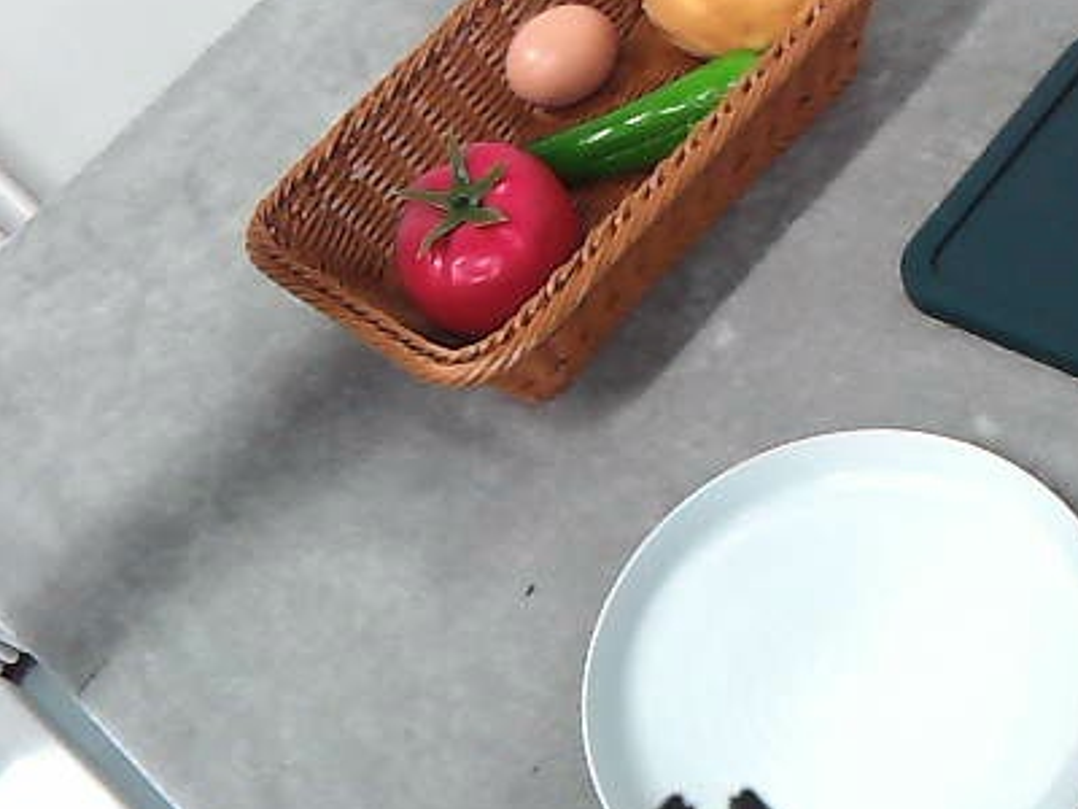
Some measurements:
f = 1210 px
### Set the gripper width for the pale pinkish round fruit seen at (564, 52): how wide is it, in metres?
0.053 metres

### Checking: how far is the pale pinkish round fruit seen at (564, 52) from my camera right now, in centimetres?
57.5 centimetres

